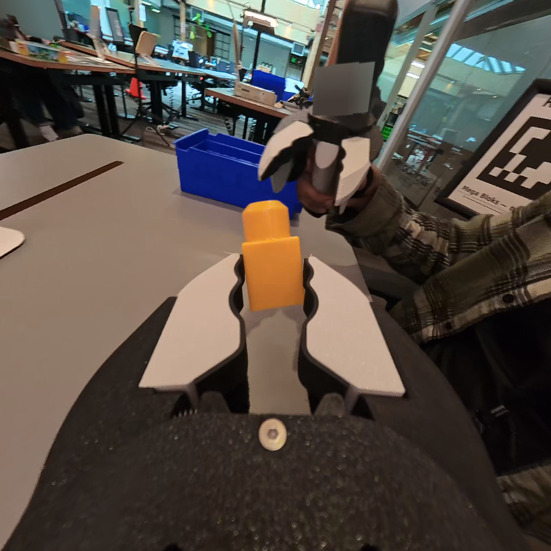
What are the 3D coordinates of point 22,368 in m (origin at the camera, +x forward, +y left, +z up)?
(0.204, 0.223, -0.082)

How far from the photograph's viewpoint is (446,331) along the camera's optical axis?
1.145 feet

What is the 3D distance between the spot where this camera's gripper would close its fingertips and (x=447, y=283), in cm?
35.7

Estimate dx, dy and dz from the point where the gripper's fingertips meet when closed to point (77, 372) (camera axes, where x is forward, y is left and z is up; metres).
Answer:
(0.068, 0.180, -0.099)

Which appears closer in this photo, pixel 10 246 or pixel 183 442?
pixel 183 442

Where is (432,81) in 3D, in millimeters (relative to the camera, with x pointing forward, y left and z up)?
(3222, -2186, 2702)

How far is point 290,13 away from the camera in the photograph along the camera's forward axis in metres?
4.98

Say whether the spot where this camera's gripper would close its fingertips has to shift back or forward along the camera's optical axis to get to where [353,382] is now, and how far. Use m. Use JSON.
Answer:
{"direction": "back", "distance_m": 0.080}

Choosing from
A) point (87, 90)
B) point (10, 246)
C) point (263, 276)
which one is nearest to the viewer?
point (263, 276)

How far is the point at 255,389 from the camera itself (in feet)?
0.78

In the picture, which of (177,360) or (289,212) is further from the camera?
(289,212)

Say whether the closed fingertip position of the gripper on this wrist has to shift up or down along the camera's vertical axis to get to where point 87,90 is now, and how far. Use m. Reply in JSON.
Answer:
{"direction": "up", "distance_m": 3.082}

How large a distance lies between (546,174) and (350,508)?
0.81 meters

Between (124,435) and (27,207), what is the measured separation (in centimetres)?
49.5

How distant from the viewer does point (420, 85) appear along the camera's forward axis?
3251 mm

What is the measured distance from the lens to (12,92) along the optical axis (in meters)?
1.81

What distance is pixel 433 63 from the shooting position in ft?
10.16

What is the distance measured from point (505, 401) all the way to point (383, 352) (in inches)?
12.32

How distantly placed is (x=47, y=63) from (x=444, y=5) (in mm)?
5000

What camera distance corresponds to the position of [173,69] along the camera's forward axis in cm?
296.5

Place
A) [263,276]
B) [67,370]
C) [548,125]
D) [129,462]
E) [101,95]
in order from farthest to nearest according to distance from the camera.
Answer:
[101,95]
[548,125]
[67,370]
[263,276]
[129,462]

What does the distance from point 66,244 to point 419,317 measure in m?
0.56

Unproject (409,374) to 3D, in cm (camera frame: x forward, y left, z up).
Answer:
(6.6, -3.8, -2.8)

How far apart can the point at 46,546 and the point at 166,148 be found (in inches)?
142.56

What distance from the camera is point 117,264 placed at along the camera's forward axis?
322 mm

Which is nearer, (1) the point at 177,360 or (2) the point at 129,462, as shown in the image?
(2) the point at 129,462

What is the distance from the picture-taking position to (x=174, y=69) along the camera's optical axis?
3.01 m
